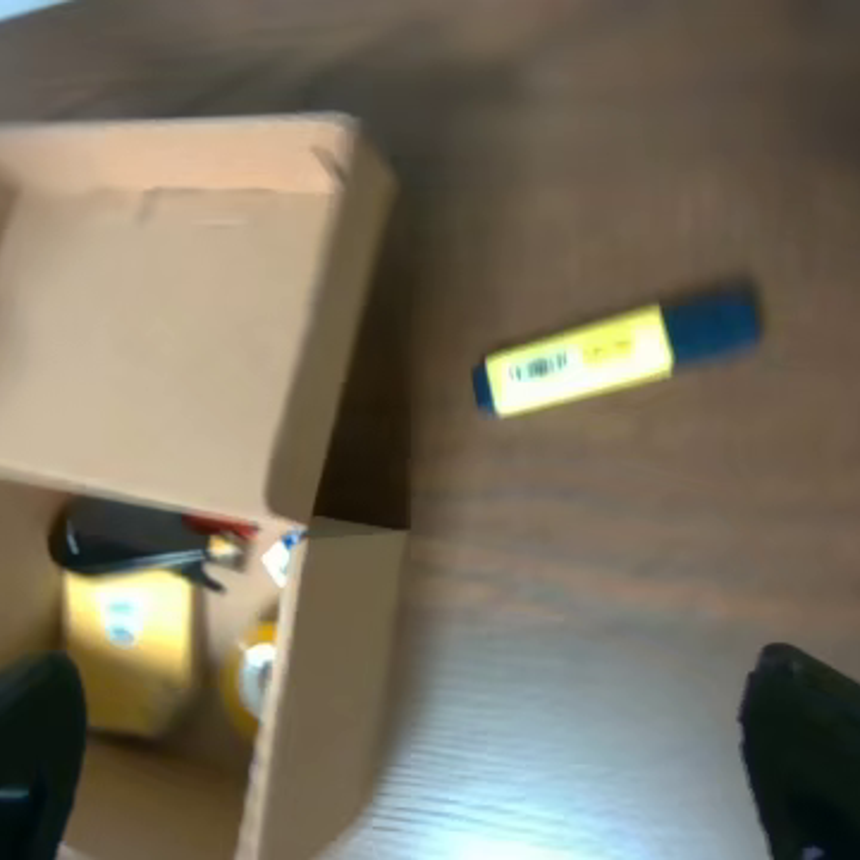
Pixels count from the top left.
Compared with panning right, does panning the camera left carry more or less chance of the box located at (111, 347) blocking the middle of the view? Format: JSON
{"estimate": "more"}

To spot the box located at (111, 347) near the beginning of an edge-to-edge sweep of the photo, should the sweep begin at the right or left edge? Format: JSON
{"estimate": "left"}

